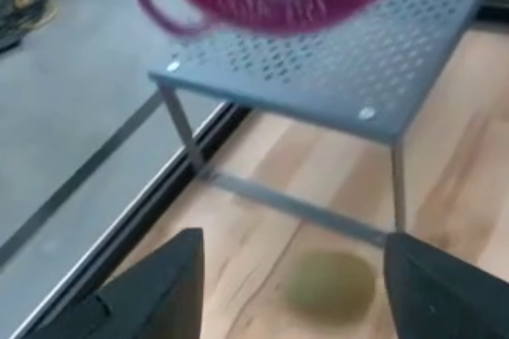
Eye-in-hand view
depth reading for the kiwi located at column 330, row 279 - 36.4 centimeters.
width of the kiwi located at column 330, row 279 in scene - 6.5 centimeters.
